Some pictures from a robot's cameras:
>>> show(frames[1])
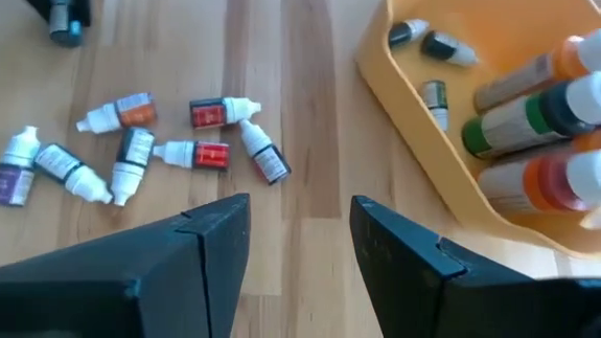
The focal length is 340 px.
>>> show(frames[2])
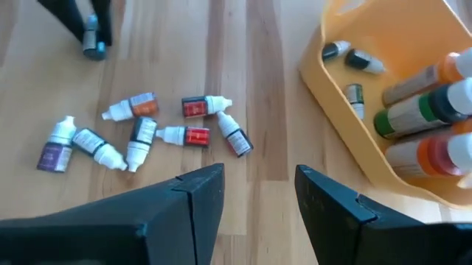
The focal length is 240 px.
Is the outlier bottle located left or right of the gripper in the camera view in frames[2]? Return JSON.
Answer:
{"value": "left"}
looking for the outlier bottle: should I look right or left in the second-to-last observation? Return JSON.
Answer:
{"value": "left"}
